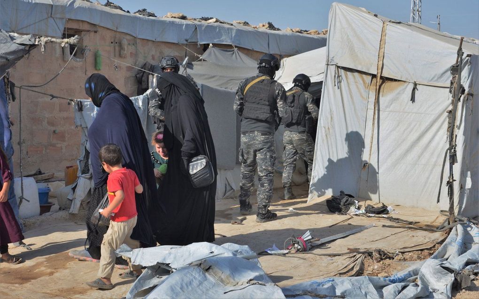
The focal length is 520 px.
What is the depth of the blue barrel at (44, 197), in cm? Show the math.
Edges: (44, 187), (44, 204)
Actual size ≈ 23.2 cm
Size in the image = 204 - 187 = 17 px
Depth = focal length · actual size / size in the image = 520 · 23.2 / 17 = 709.6 cm
